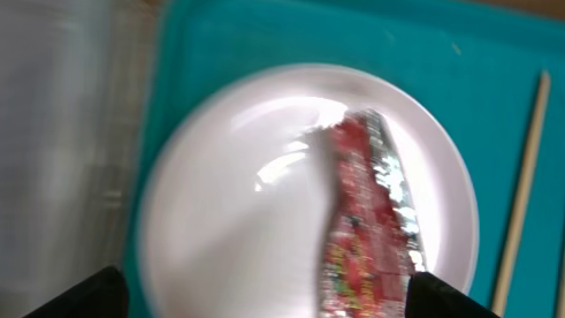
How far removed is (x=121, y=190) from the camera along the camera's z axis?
0.206m

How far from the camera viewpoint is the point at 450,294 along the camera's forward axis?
0.080m

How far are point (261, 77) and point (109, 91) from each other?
8.4 cm

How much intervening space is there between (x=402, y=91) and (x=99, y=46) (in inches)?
6.73

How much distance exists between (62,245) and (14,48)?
111mm

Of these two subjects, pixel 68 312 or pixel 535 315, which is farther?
pixel 535 315

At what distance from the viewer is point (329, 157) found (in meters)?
0.225

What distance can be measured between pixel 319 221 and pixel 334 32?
11.4 cm

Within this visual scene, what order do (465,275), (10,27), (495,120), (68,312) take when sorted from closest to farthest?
1. (68,312)
2. (10,27)
3. (465,275)
4. (495,120)

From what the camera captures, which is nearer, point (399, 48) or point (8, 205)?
point (8, 205)

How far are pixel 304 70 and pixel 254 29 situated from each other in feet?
0.139

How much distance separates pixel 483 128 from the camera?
0.801 feet

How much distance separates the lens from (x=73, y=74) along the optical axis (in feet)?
0.662

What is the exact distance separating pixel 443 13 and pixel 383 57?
43 mm

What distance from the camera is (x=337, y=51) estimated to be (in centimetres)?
22.7

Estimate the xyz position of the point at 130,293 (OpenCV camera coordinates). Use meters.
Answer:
(-0.086, 0.075, 0.208)

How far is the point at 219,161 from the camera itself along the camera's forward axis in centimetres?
21.1

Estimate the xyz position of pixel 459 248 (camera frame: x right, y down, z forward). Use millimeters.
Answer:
(105, 53, 224)

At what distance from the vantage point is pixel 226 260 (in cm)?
21.7

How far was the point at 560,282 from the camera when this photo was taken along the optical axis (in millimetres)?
257

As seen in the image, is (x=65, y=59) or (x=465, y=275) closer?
(x=65, y=59)

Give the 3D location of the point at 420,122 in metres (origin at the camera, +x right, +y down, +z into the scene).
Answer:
(0.079, -0.021, 0.217)

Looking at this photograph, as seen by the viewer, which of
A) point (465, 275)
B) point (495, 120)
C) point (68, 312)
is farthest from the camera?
point (495, 120)
